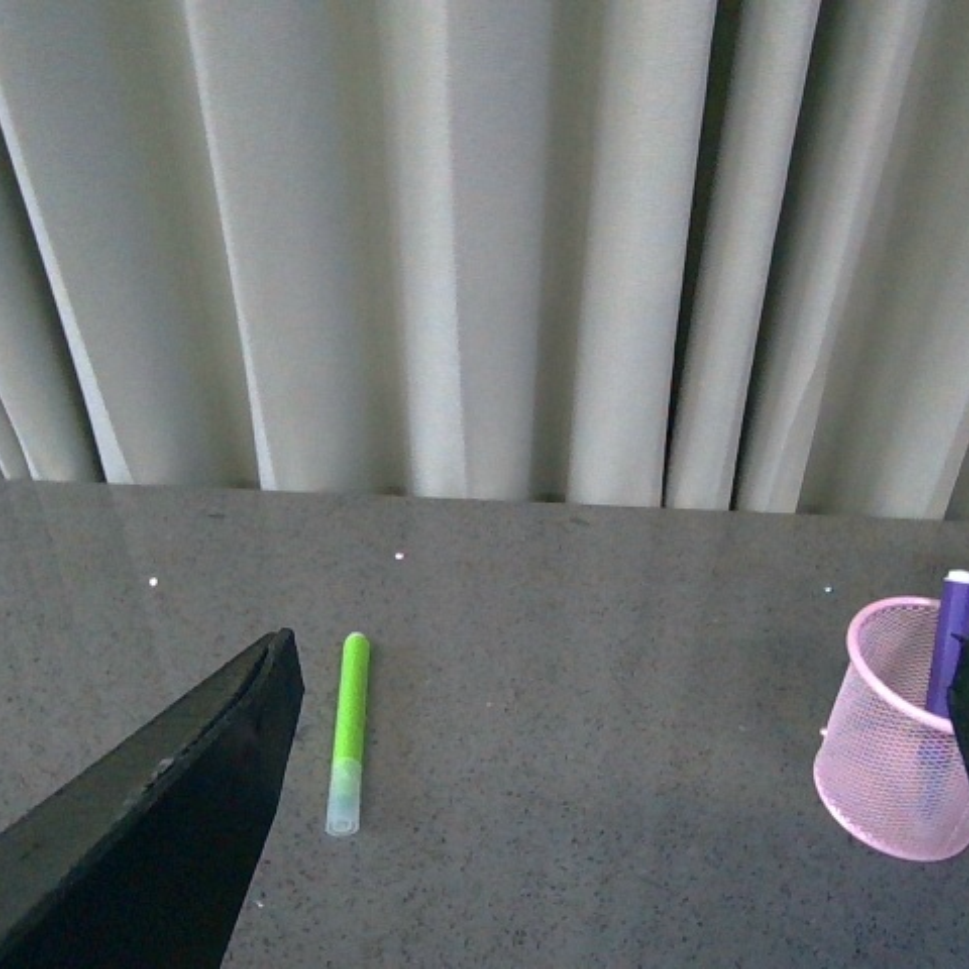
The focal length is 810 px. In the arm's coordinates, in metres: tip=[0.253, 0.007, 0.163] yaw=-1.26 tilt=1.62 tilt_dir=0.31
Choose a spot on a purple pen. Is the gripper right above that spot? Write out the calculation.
Purple pen: at (955, 620)
Spot straight below the gripper: below the picture
Error right in the picture ≈ 0.198 m
Error up in the picture ≈ 0.238 m
Picture right, in the arm's axes = (cos(yaw), sin(yaw)) = (cos(-1.26), sin(-1.26)) = (0.306, -0.952)
Picture up, in the arm's axes = (-sin(yaw), cos(yaw)) = (0.952, 0.306)
Move = error right × picture right + error up × picture up = 0.198 × (0.306, -0.952) + 0.238 × (0.952, 0.306) = (0.287, -0.116) m
Goal = tip + move = (0.253, 0.007) + (0.287, -0.116) = (0.540, -0.109) m
Length of the move = √(0.287² + (-0.116)²) = 0.310 m
Lined up (within 0.02 m)? 0.310 ≥ 0.02, so no
